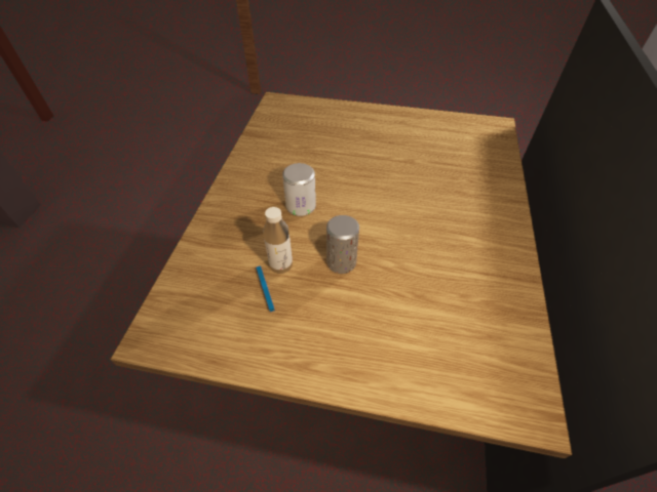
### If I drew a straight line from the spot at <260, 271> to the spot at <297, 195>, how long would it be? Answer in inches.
8 in

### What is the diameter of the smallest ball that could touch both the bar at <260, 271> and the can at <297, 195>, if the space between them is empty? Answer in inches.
7 in

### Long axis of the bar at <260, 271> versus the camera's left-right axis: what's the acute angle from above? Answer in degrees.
70 degrees

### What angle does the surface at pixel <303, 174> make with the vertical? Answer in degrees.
89 degrees

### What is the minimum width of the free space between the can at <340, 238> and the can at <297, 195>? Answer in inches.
5 in

